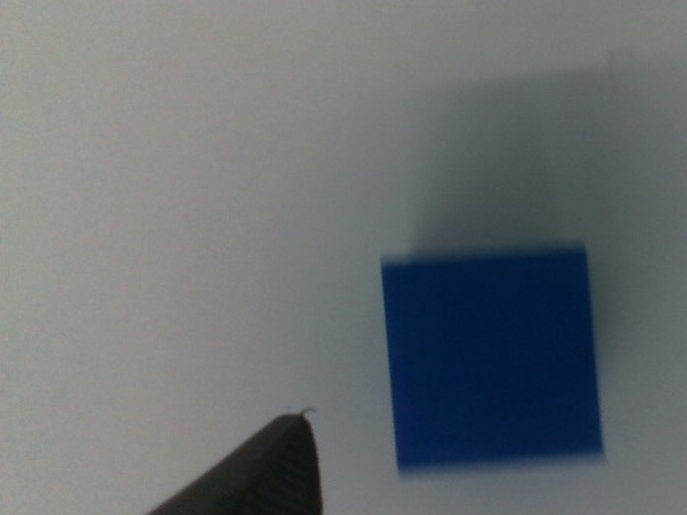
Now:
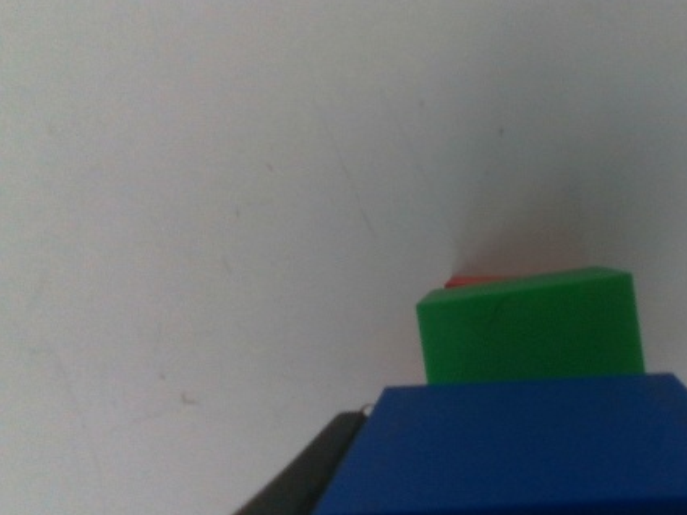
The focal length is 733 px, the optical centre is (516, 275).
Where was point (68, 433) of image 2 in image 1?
out of view
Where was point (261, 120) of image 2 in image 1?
out of view
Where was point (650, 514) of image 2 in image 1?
moved
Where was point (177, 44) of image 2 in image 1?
out of view
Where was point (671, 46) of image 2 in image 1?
out of view
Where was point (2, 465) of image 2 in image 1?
out of view
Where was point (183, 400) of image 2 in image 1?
out of view
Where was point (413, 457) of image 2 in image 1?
on the gripper
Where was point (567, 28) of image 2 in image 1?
out of view
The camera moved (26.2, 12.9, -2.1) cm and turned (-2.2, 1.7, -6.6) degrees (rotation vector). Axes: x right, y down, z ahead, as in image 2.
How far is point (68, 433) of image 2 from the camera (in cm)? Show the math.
In image 1: out of view, so can't triangulate
Depth ≈ 26.2 cm
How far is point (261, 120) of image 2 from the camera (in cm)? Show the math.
In image 1: out of view, so can't triangulate
Depth ≈ 25.7 cm
